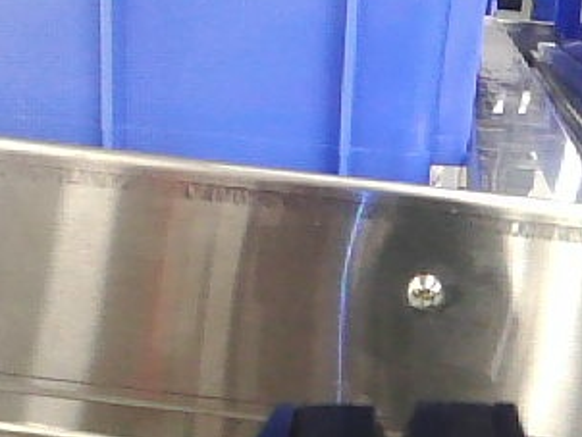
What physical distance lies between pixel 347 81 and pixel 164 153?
5.3cm

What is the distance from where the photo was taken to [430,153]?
27.6 cm

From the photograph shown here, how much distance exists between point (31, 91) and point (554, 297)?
0.482 ft

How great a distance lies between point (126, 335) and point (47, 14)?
0.089 meters

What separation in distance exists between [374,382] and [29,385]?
95 millimetres

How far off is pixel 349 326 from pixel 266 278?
0.085 feet

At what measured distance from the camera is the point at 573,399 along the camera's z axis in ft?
0.806

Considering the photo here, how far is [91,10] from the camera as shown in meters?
0.258

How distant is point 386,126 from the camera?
0.851 ft

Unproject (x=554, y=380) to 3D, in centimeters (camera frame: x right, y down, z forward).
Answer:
(6.8, 4.2, 24.4)

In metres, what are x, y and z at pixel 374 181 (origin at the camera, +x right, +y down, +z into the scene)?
(0.020, -0.009, 0.231)

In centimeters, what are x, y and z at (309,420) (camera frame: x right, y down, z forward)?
(0.2, 2.2, 10.4)

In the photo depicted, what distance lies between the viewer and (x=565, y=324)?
9.19 inches

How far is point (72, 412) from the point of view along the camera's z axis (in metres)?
0.270

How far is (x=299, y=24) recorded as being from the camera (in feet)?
0.820

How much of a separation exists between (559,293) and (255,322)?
0.268 ft

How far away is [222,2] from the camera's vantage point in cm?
25.3

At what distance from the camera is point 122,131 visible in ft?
0.851
